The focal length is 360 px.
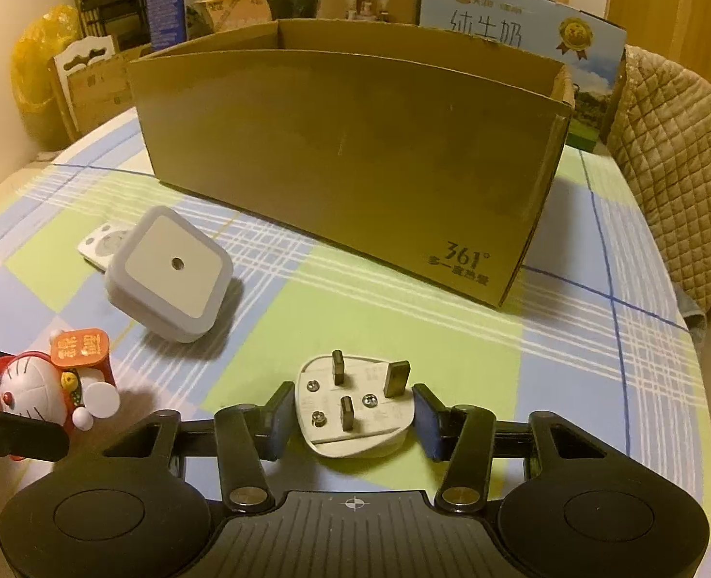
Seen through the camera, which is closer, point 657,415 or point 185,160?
point 657,415

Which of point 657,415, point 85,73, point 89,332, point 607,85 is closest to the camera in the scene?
point 89,332

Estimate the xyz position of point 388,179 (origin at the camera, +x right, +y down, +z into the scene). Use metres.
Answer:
(0.018, -0.059, 0.189)

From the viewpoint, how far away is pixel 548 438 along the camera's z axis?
0.072m

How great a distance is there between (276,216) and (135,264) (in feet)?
0.397

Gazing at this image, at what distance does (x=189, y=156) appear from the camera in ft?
0.853

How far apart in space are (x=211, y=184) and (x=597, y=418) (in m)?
0.315

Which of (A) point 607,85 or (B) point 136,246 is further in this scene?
(A) point 607,85

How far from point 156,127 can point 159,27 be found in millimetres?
376

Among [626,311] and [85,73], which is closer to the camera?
[626,311]

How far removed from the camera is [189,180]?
28.3 centimetres

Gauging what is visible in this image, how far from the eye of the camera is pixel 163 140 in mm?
263

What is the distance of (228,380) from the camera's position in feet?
0.563

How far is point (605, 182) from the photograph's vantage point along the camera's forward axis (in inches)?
13.89

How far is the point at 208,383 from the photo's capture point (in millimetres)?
169

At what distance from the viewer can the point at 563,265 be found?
0.243 metres

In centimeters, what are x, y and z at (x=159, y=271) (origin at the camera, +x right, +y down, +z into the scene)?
(-9.9, -1.0, 16.5)

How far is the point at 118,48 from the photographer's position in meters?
1.077

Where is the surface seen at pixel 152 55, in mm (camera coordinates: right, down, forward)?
(-181, -213, 238)

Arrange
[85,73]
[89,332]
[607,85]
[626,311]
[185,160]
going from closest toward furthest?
[89,332] < [626,311] < [185,160] < [607,85] < [85,73]

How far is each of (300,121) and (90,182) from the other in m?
0.308

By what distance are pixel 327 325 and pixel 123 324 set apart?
5.06 inches

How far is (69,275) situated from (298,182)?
19.6 centimetres
